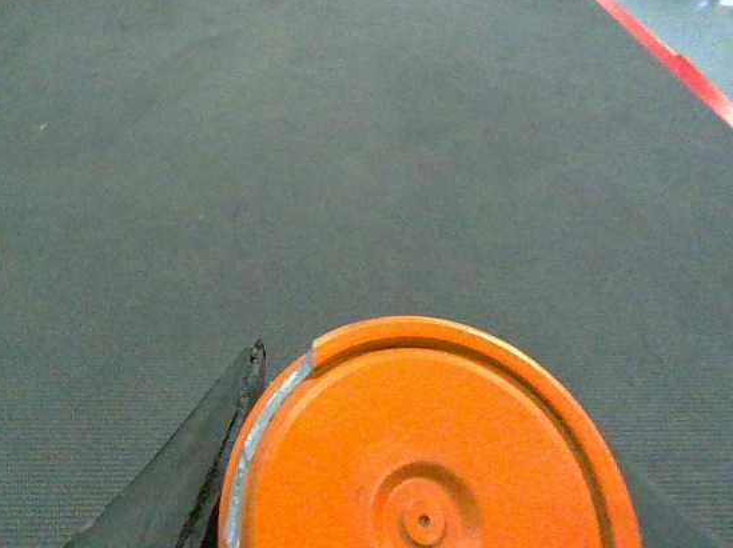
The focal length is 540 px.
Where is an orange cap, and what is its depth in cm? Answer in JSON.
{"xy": [426, 443], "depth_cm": 6.4}
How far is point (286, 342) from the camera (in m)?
0.298
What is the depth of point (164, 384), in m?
0.276
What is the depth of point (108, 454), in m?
0.248
